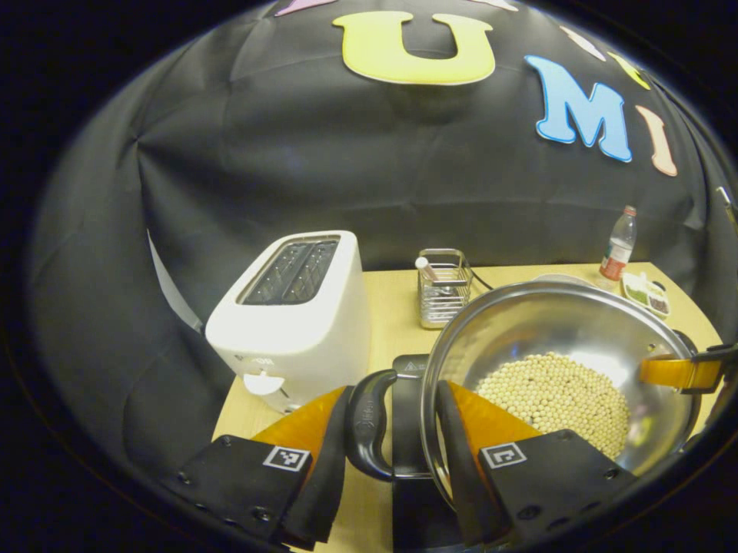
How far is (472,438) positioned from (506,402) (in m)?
0.14

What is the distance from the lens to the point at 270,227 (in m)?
0.49

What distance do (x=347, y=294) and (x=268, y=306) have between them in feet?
0.27

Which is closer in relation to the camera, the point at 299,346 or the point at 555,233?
the point at 299,346

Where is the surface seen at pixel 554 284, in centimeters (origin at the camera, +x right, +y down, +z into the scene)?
(18.9, 0.9, 19.9)

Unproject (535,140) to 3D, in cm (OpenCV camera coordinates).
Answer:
(33.7, -33.0, 34.7)

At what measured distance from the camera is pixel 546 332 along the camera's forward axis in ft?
0.68

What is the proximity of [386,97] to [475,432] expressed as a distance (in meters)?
0.51

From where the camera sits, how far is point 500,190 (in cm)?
42.6

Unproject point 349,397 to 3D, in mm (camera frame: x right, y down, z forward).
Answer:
(-13, 78, 124)

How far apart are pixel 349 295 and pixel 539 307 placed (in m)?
0.20

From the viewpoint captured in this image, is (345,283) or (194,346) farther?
(194,346)

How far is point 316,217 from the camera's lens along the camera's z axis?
478mm

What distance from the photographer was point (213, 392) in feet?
1.23

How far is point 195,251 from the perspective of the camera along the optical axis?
0.51 m

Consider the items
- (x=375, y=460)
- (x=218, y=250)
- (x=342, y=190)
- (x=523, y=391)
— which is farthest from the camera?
(x=218, y=250)

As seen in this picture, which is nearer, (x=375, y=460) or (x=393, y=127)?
(x=375, y=460)

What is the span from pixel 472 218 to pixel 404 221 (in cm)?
14.4

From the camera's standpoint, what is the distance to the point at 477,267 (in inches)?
21.01

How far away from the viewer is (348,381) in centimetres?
24.3

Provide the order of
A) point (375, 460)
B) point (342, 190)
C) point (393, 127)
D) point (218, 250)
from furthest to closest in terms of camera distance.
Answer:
point (218, 250), point (342, 190), point (393, 127), point (375, 460)

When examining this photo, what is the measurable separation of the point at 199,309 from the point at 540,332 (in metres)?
0.83

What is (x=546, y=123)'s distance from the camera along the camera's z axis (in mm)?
315
